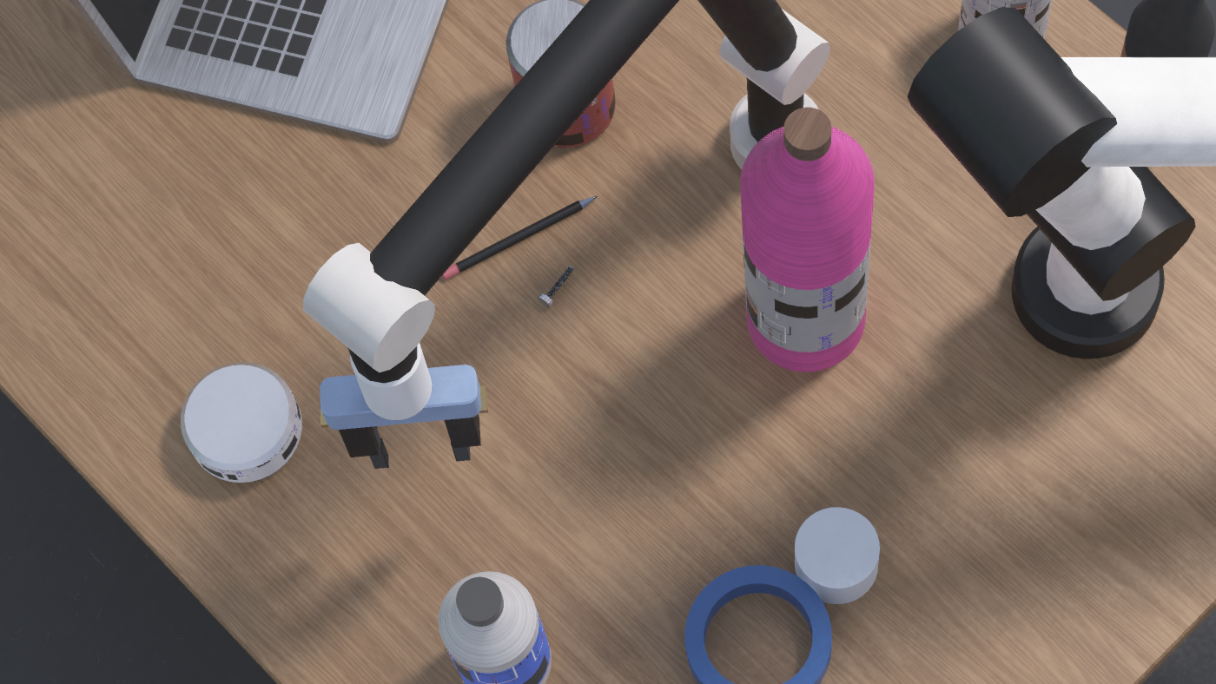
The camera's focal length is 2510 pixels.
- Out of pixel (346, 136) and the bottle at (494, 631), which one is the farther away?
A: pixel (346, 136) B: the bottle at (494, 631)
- A
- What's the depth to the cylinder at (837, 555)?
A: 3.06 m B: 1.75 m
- B
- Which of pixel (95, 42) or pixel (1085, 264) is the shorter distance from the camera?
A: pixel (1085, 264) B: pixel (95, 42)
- A
